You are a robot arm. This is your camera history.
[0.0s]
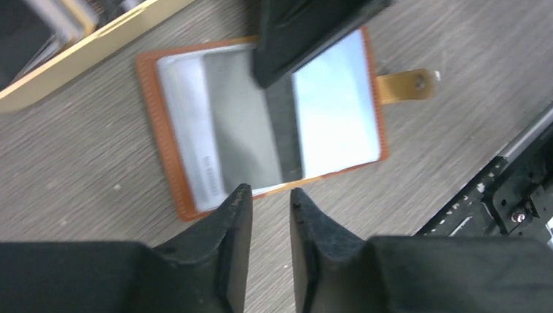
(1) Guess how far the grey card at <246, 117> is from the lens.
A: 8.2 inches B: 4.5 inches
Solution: A
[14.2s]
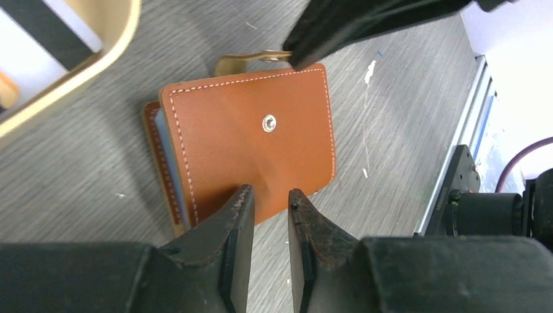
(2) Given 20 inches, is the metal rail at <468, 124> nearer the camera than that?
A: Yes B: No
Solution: A
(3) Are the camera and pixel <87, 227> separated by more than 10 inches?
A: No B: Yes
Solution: A
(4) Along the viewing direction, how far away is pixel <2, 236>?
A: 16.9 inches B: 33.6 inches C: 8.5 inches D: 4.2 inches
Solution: D
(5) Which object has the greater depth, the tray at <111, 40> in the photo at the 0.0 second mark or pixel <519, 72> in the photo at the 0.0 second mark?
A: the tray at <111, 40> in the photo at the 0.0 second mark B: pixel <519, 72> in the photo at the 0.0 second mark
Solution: B
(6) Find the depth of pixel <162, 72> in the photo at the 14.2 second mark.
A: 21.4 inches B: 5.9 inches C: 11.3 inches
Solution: B
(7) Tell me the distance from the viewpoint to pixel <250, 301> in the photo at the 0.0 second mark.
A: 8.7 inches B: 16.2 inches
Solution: A
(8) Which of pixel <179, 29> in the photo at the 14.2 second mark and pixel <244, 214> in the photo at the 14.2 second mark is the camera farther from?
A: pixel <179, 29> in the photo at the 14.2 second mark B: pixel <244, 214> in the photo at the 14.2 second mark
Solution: A
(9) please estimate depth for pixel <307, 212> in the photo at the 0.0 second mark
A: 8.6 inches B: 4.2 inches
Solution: B
